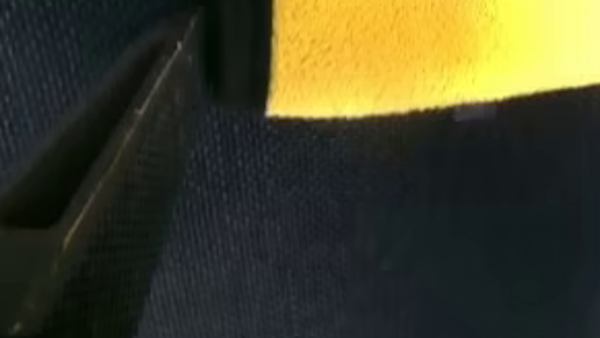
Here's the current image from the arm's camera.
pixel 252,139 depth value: 14.3 centimetres
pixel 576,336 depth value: 19.7 centimetres
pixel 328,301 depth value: 17.0 centimetres
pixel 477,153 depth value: 16.0 centimetres
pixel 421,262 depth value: 17.1 centimetres
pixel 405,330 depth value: 18.0 centimetres
